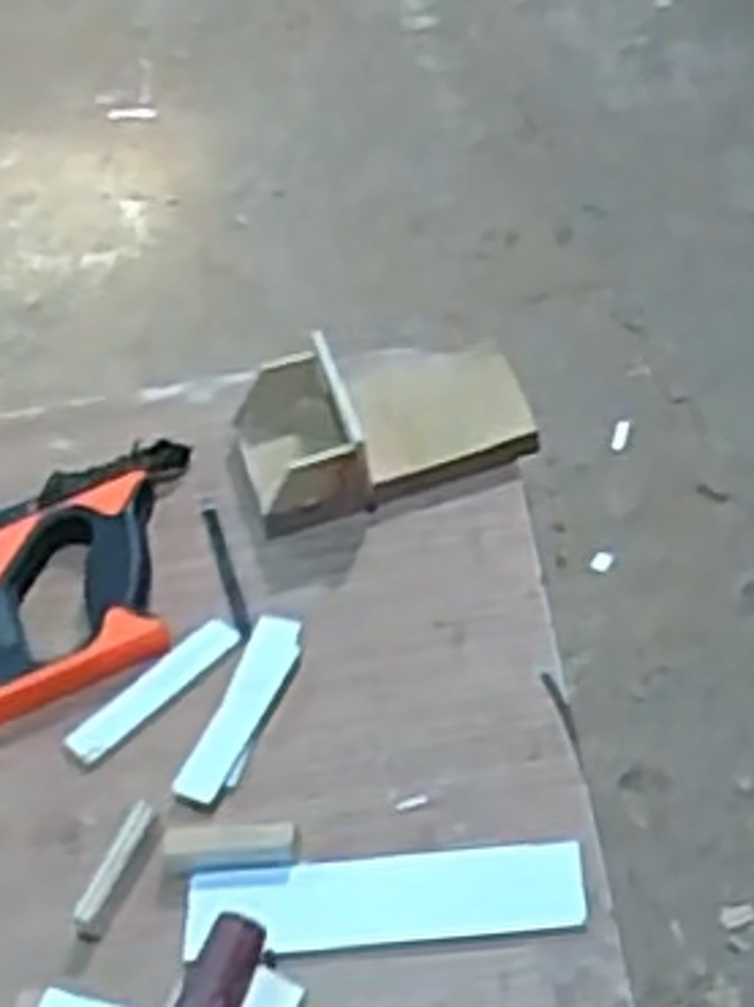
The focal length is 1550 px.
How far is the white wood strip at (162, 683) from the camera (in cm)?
81.6
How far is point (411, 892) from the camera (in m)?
0.72
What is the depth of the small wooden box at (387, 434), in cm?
90.1
